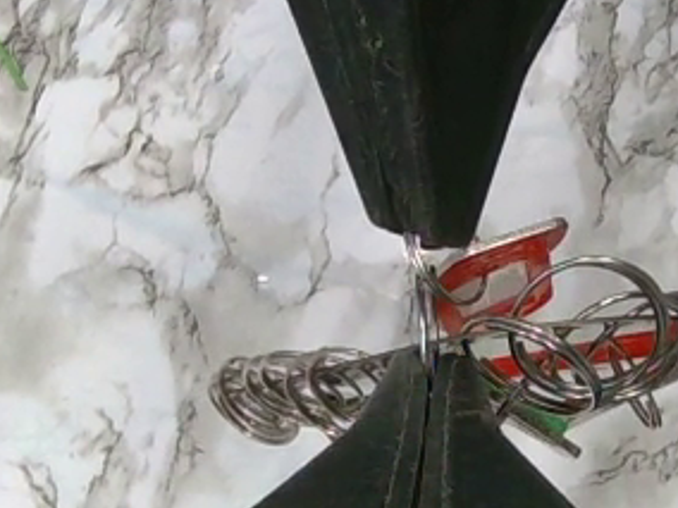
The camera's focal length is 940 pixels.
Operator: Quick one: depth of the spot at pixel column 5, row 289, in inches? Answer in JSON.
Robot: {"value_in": 14.2}
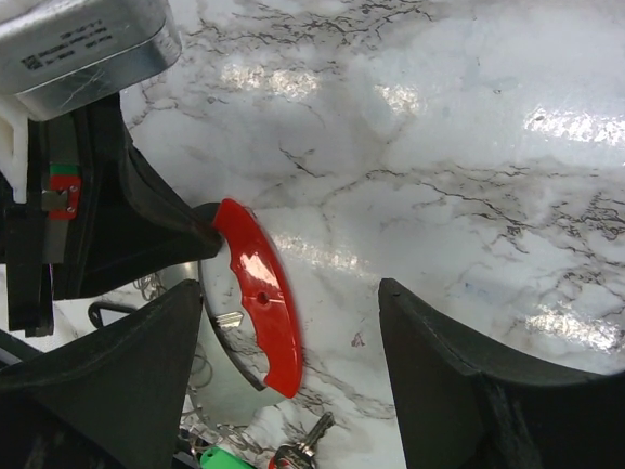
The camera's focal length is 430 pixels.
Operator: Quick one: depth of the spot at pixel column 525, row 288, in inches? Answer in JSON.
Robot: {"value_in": 7.7}
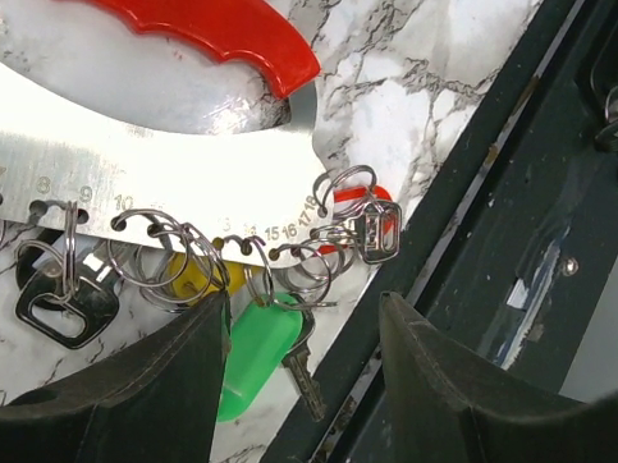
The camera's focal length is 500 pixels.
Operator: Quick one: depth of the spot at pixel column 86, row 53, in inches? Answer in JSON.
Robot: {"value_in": 5.5}
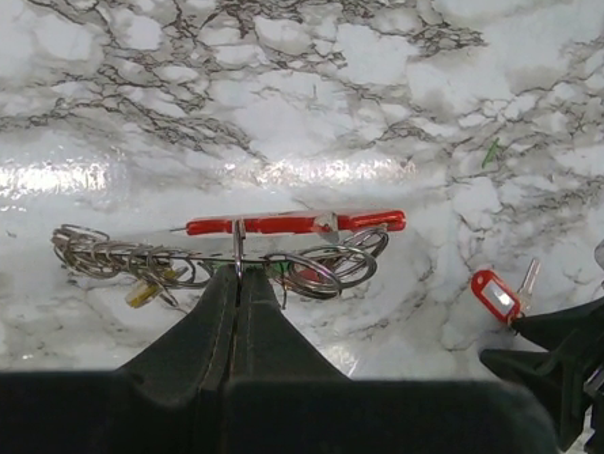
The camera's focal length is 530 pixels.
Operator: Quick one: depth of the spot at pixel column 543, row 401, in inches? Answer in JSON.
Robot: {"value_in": 13.4}
